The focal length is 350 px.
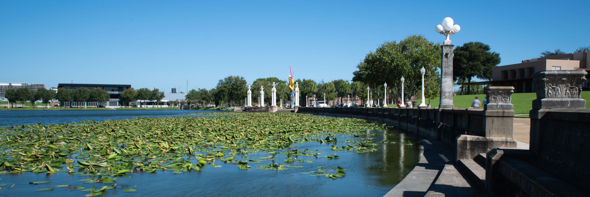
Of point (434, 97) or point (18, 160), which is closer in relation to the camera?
point (18, 160)

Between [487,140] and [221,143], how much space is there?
9.35 meters

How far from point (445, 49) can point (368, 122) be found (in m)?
15.1

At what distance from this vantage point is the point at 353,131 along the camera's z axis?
19.0m

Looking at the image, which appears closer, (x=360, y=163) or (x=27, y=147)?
(x=360, y=163)

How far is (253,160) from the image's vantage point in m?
9.79

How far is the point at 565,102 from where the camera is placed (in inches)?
184

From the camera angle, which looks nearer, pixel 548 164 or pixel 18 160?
pixel 548 164

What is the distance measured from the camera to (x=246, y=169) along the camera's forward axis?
869 cm

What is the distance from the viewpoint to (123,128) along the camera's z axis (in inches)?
780

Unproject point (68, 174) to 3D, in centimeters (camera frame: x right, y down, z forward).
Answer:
(-524, 175, 805)

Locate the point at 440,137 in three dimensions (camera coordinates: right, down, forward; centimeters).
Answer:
(549, 147, 1310)

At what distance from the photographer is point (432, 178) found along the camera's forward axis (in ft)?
22.7

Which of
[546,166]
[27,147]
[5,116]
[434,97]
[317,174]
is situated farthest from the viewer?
[434,97]

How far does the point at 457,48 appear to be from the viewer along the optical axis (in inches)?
3123

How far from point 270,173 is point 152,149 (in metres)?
5.02

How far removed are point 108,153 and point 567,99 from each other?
10836mm

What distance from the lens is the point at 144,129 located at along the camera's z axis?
64.2 ft

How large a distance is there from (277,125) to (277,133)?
491cm

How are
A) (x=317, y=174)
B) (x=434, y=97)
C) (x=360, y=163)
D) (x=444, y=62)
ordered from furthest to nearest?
(x=434, y=97), (x=444, y=62), (x=360, y=163), (x=317, y=174)

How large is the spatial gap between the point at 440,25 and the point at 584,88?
58548 millimetres

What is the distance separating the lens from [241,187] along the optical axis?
721 centimetres

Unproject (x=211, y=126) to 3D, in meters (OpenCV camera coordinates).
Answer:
(-4.96, 1.68, 20.55)
